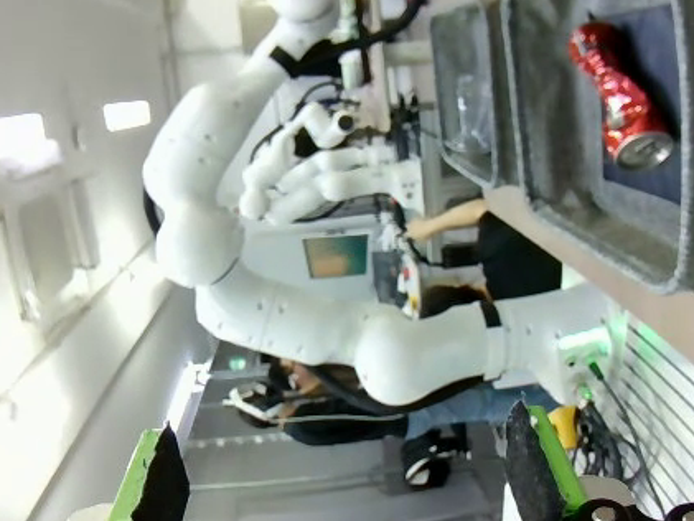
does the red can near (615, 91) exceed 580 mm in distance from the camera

no

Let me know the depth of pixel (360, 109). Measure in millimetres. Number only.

2410

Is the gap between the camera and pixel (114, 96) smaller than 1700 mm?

no

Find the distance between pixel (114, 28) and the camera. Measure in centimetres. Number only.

404.5

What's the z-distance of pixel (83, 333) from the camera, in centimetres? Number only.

314.7

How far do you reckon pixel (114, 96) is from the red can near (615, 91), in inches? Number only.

161.9

